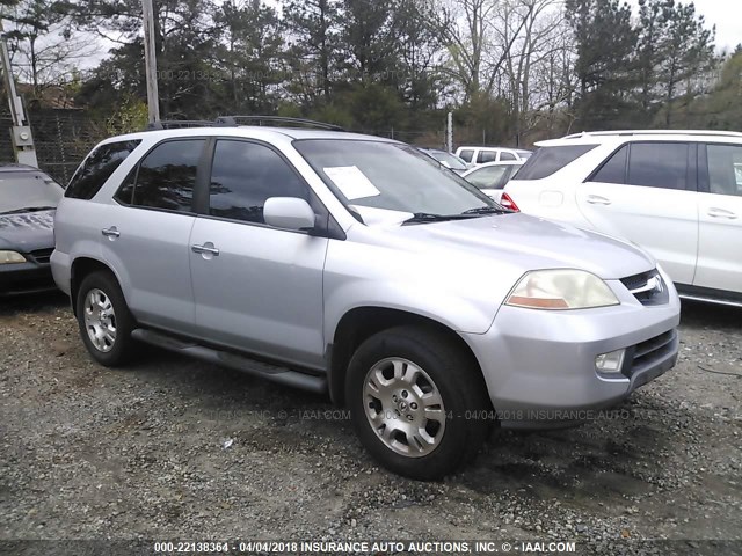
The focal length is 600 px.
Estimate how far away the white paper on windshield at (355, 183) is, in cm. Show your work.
Endpoints: (323, 168), (380, 193)
Physical size: about 35.1 cm
Apparent size = sqrt((380 - 323)^2 + (193 - 168)^2) = 62 px
Distance = focal length * physical size / apparent size = 600 * 35.1 / 62 = 339.7 cm
